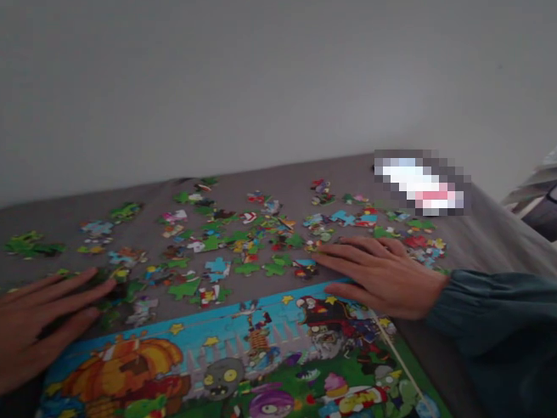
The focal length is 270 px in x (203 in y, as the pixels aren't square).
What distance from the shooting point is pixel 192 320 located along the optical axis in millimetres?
271

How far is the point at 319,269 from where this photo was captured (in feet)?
1.01

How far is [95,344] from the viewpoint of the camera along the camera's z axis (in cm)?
26.2

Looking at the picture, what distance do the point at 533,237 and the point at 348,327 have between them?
0.964 ft

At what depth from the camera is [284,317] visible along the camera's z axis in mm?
261

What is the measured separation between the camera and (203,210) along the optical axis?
39.6cm

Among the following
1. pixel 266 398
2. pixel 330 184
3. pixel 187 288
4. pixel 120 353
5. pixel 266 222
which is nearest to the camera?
pixel 266 398

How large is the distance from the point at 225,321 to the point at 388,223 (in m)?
0.25

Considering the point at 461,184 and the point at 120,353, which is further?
the point at 461,184

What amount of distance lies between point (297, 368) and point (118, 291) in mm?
214

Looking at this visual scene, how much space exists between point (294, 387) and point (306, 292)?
0.11 m

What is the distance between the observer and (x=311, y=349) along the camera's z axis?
0.23 m

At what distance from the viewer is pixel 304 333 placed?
24.6 cm

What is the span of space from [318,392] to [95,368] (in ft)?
0.63

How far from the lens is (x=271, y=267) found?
1.030 feet

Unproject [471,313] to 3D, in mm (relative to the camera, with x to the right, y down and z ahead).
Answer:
(154, 111, 184)

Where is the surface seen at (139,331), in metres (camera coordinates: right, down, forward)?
(-0.128, 0.154, 0.266)

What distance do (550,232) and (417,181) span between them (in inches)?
44.27

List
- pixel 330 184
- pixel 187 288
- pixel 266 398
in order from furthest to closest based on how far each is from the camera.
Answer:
pixel 330 184 > pixel 187 288 > pixel 266 398

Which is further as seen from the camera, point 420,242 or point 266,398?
point 420,242

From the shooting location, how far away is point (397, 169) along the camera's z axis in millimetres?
432

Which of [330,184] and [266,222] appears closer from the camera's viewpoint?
[266,222]

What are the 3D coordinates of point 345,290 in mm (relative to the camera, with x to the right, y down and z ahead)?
(68, 109, 257)
